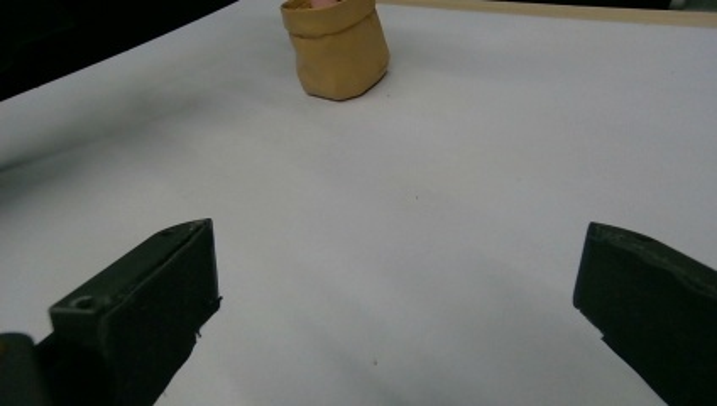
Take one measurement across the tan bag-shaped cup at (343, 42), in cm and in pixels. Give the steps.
True span: about 7.6 cm
Edge pixels: (296, 55), (382, 32)
Apparent span = sqrt((382 - 296)^2 + (55 - 32)^2) = 89 px
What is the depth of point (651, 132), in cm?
22.2
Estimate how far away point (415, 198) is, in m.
0.219
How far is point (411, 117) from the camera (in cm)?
28.1
